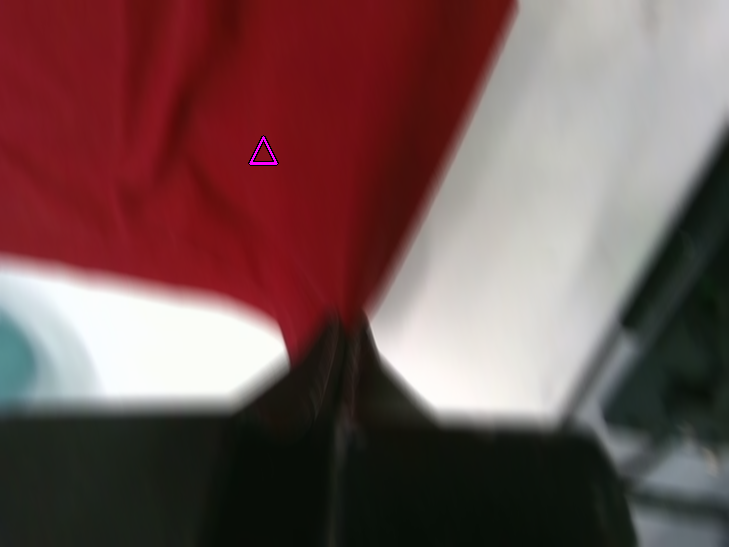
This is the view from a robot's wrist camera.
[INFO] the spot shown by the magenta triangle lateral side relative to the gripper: left
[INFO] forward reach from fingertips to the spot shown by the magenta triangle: 0.071m
